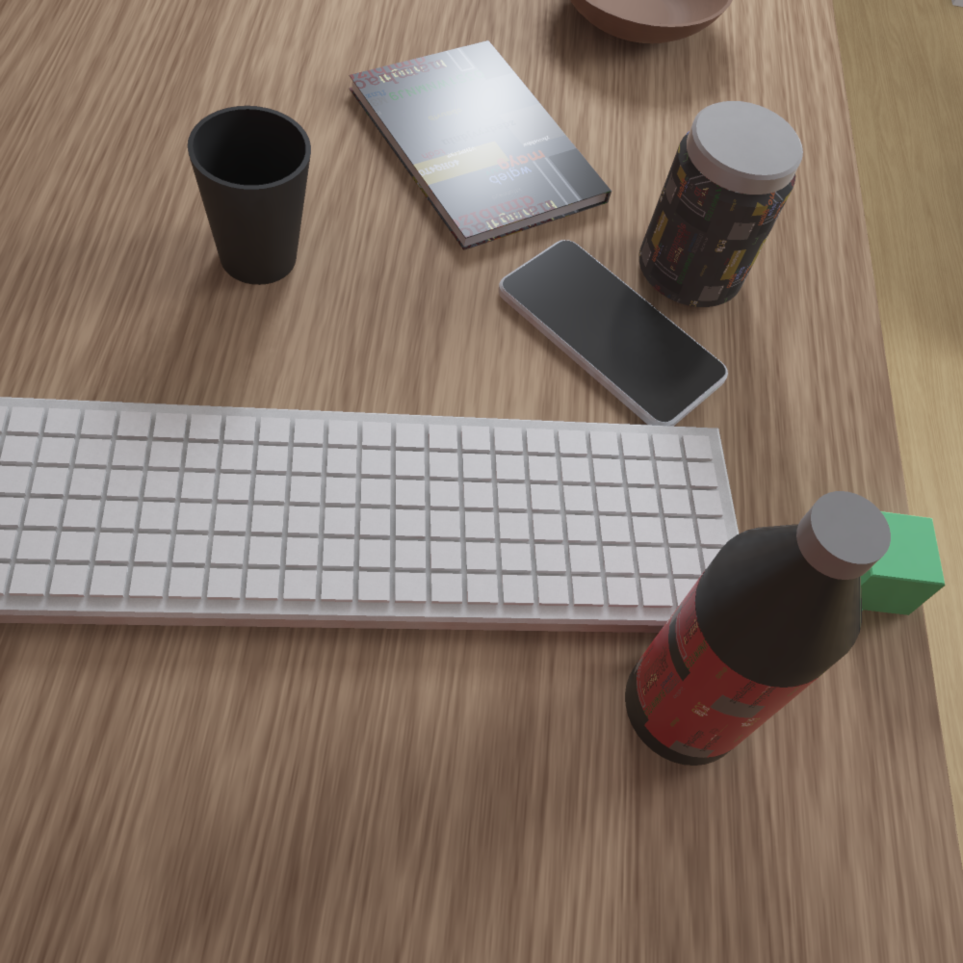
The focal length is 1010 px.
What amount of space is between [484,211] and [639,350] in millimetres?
146

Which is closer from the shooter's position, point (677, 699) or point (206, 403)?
point (677, 699)

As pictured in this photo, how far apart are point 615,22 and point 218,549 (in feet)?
1.710

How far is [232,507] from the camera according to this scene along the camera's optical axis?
21.17 inches

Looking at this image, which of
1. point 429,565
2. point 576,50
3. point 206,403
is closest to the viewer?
point 429,565

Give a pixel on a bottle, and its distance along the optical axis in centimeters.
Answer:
[756,630], 39.6 centimeters

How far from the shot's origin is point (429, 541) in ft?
1.794

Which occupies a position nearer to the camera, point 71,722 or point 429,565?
point 71,722

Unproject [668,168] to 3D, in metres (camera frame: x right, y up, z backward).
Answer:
(0.139, 0.233, -0.750)

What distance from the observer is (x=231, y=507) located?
0.538m

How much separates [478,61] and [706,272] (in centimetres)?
26.5

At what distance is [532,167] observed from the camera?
713 mm

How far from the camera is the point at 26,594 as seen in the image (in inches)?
19.67

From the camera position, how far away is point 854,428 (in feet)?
2.118

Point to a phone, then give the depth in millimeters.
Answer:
(613, 333), 648 millimeters

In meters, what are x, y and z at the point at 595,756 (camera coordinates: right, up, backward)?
(0.058, -0.139, -0.512)

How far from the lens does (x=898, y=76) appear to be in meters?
2.126

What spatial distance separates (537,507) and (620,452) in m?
0.067

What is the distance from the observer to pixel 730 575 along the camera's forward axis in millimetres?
406
